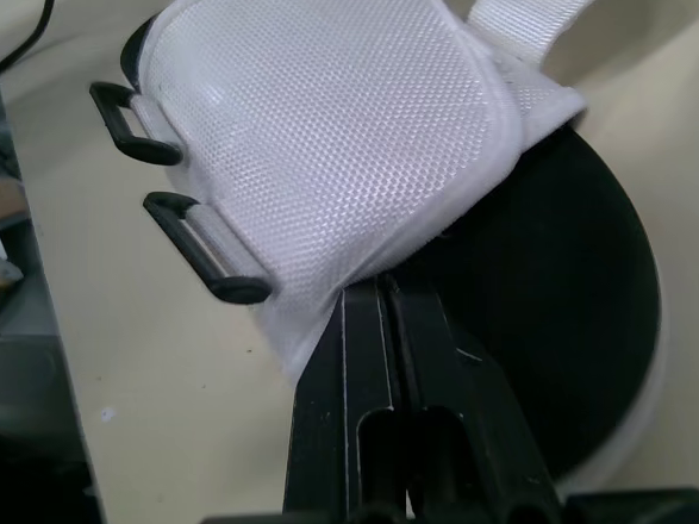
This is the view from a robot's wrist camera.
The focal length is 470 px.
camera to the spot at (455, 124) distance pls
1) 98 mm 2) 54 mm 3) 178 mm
1
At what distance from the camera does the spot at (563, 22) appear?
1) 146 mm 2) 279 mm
1
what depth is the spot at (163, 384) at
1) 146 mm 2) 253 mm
1
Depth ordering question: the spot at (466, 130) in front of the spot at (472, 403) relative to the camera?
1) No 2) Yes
1
